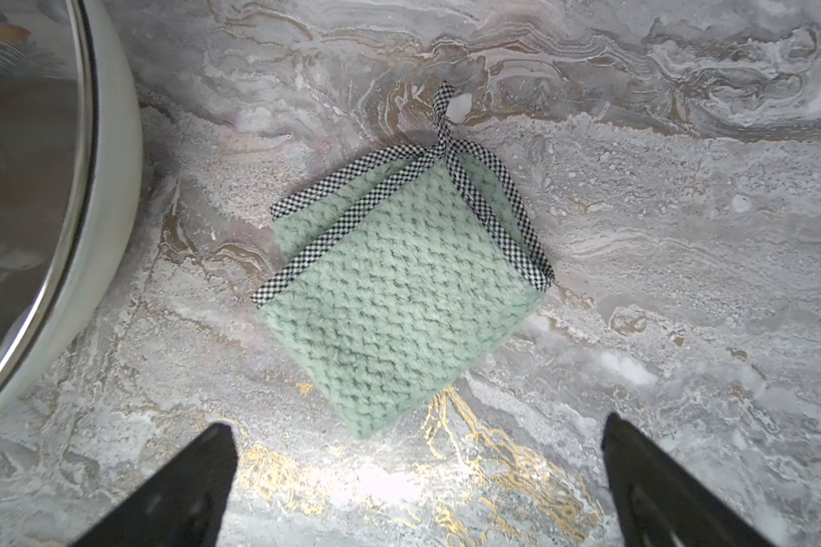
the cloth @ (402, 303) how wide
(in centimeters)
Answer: 15.6 centimeters
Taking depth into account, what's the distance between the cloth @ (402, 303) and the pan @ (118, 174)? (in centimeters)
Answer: 15.5 centimeters
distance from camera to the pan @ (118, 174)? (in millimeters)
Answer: 187 millimeters
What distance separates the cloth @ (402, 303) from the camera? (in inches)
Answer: 8.5 inches
